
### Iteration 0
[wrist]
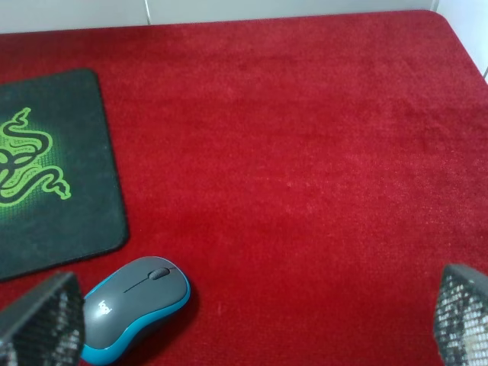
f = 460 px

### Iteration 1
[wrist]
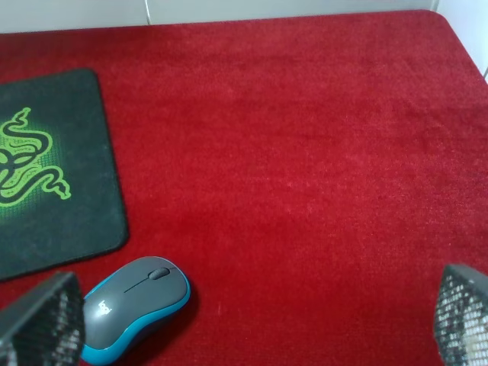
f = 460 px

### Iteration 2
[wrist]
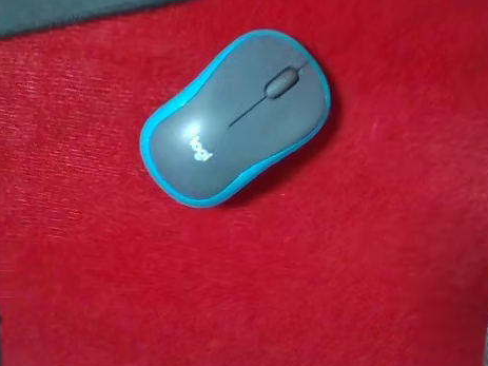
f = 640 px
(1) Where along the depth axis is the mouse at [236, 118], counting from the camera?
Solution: Depth: 29 centimeters.
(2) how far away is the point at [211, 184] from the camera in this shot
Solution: The depth is 30 centimeters.
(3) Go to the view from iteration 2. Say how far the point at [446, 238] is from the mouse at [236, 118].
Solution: Approximately 13 centimeters.
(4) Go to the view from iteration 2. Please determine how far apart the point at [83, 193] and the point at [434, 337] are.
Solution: It comes to 20 centimeters.
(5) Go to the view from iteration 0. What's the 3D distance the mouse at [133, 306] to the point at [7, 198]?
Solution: roughly 20 centimeters
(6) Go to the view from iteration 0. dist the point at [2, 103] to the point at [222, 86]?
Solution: Approximately 26 centimeters.
